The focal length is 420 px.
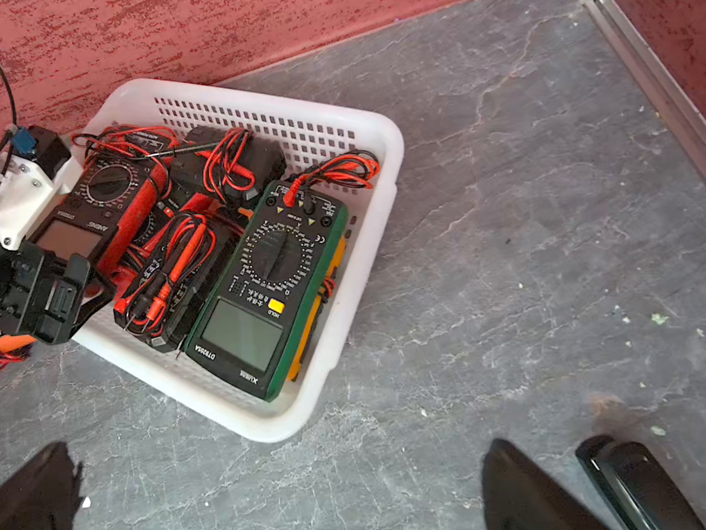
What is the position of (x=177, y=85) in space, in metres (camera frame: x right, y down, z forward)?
(-0.193, -0.184, 0.420)

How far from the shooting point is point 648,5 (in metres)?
0.524

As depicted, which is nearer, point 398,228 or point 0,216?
point 0,216

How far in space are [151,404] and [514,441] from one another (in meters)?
0.327

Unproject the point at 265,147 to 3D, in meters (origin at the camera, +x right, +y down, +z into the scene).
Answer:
(-0.087, -0.109, 0.398)

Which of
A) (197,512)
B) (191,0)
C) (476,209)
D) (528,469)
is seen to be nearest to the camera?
(528,469)

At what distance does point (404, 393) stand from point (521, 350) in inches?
4.02

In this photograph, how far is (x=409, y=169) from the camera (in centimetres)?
46.7

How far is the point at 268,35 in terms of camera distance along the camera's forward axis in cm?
54.8

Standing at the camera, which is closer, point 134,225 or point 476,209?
point 134,225

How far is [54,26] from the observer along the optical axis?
453 millimetres

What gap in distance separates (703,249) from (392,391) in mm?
273

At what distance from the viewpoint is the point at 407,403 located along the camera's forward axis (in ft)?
1.259

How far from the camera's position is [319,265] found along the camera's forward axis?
356 mm

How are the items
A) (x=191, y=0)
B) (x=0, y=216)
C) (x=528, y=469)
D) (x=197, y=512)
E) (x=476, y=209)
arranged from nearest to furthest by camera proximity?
1. (x=528, y=469)
2. (x=0, y=216)
3. (x=197, y=512)
4. (x=476, y=209)
5. (x=191, y=0)

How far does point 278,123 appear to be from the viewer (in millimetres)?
403

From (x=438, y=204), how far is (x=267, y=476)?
0.951 feet

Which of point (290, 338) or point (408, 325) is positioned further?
point (408, 325)

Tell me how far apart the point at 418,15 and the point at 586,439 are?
1.564 ft

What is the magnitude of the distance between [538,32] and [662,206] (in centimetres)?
22.6

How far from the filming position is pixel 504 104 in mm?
481

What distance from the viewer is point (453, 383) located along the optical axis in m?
0.386

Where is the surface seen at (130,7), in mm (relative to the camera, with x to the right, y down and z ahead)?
(-278, -302, 461)
